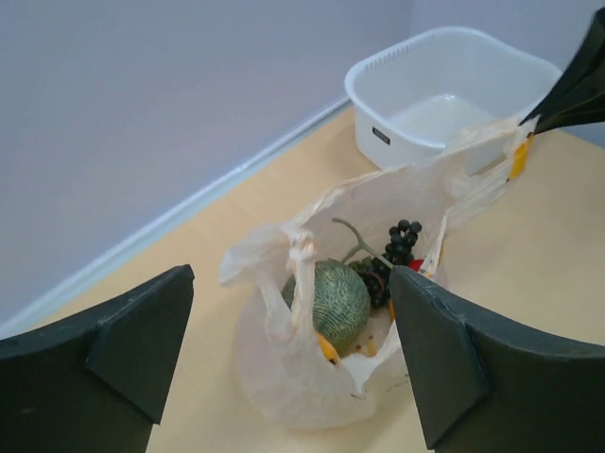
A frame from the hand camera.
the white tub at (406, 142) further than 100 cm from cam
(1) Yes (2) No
(2) No
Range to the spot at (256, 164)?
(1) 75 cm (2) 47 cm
(1) 75 cm
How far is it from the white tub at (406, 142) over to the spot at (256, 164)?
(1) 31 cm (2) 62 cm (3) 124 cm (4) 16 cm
(1) 31 cm
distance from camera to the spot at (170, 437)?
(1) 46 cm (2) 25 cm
(1) 46 cm
